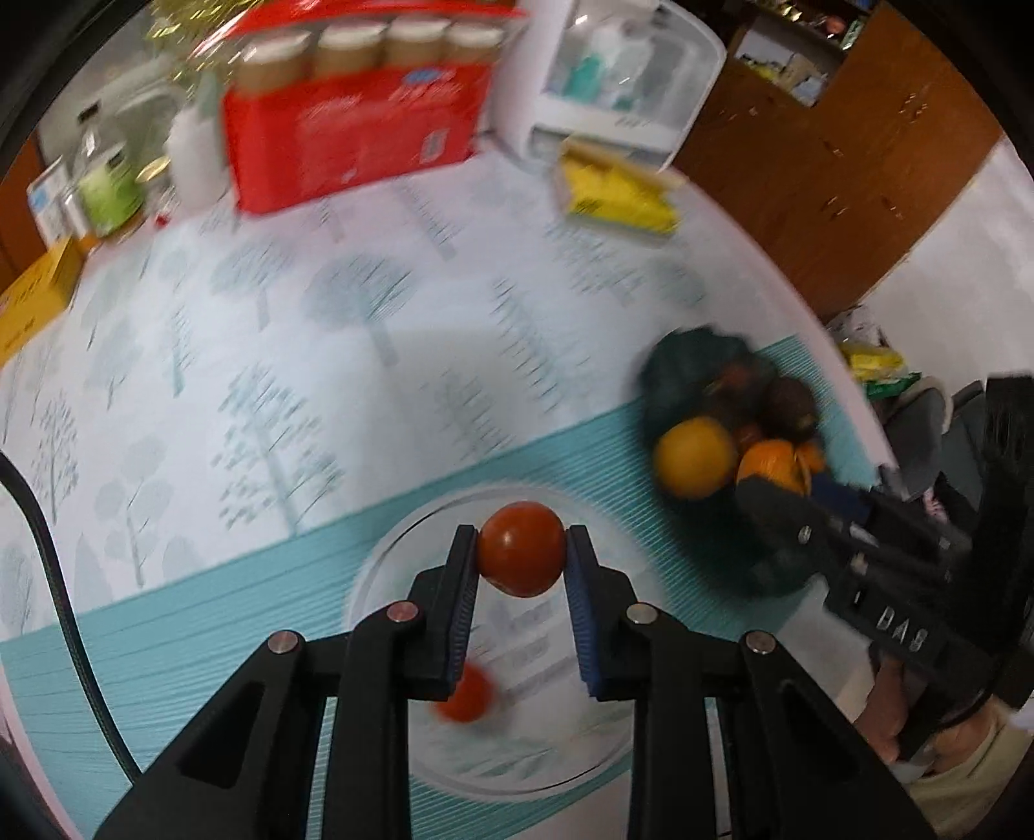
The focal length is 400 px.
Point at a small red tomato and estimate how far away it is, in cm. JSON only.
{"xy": [522, 546], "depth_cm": 10.5}
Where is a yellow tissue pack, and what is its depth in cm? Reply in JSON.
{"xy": [601, 185], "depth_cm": 34.4}
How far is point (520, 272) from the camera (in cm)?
32.7
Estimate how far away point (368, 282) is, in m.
0.285
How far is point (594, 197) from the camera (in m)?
0.341
